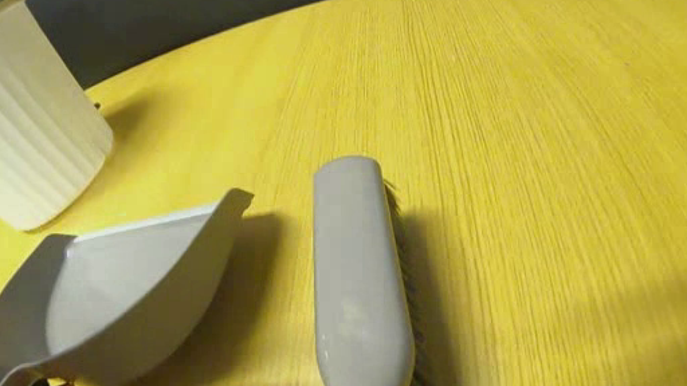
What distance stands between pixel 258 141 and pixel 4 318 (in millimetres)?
276

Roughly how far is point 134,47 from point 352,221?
31.30 inches

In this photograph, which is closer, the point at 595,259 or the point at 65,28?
the point at 595,259

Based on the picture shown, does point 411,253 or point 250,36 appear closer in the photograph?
point 411,253

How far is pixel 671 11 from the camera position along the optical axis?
1.230 ft

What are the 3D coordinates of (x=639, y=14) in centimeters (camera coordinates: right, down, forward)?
(34.9, -25.2, 38.5)

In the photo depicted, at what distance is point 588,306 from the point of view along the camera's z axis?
0.188 metres

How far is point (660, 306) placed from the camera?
0.559 feet

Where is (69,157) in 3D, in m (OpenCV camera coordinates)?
(-0.317, -0.051, 0.425)

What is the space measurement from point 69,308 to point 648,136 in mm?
445

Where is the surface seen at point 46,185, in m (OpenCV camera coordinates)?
(-0.338, -0.015, 0.406)

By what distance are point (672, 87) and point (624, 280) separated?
0.227 meters

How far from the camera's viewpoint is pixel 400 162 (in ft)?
1.010

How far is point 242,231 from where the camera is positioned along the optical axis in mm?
301

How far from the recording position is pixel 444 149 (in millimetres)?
306

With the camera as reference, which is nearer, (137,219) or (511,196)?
(511,196)

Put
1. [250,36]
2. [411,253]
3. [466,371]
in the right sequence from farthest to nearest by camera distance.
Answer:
1. [250,36]
2. [411,253]
3. [466,371]

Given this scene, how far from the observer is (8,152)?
0.359 meters

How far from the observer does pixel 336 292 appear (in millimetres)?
145

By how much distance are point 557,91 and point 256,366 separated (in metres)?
0.319

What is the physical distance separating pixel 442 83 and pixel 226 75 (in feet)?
0.992

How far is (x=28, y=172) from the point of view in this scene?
385mm

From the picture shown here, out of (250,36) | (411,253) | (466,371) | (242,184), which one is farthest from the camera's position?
(250,36)
